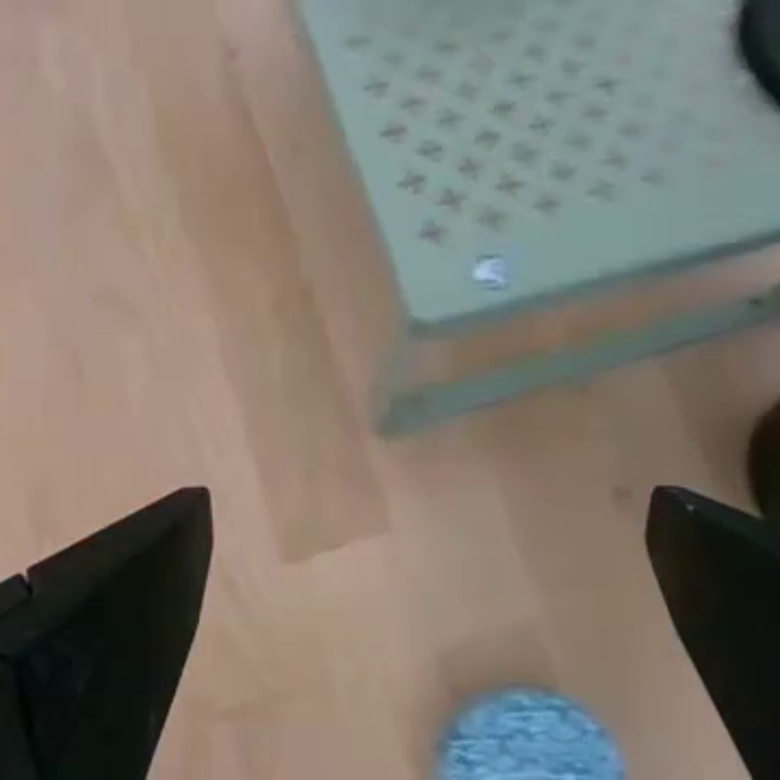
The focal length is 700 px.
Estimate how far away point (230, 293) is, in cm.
32.0
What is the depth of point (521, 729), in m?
0.236
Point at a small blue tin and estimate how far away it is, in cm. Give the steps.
Pixel: (529, 737)
Edges: (440, 733), (607, 733)
Size in the image = 607 - 440 = 167 px
Actual size ≈ 5.7 cm
Distance = focal length × actual size / size in the image = 700 × 5.7 / 167 = 23.9 cm
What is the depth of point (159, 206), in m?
0.332
